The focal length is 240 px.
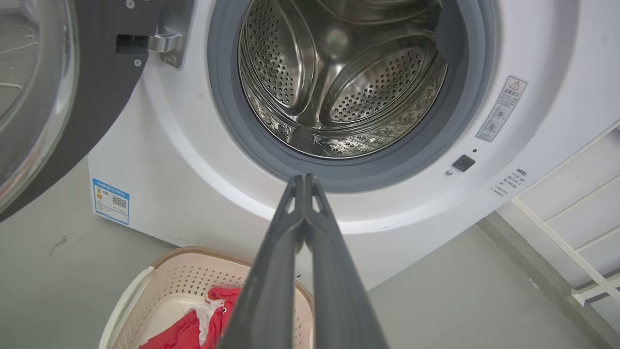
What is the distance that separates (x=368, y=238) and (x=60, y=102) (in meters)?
0.43

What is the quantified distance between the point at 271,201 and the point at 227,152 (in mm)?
115

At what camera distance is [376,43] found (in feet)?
1.97

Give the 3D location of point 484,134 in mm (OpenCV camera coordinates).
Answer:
(236, -46, 316)

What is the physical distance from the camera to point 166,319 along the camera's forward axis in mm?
439

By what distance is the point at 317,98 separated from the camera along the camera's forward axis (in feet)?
2.29

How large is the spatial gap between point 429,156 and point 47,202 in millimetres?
739

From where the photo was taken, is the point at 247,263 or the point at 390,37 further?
the point at 390,37

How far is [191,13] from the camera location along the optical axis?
0.27m

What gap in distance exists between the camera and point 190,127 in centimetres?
35.5

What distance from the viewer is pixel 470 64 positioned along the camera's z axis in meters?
0.27

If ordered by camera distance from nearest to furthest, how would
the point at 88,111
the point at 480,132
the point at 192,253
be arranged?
the point at 88,111
the point at 480,132
the point at 192,253

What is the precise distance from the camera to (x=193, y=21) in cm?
27.1

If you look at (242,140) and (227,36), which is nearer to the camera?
(227,36)

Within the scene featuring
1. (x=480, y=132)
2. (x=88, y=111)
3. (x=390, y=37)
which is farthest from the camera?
(x=390, y=37)

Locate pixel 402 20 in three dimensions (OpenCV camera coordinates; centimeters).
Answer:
(22.3, -35.3, 56.2)

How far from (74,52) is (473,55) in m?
0.35

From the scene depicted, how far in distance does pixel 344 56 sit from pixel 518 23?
0.43 m

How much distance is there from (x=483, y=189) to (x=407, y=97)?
1.325 ft

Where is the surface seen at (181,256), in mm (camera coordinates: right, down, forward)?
(-214, 148, 401)

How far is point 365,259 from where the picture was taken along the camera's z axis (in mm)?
473

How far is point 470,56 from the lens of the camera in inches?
10.26

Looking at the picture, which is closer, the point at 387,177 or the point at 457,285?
the point at 387,177
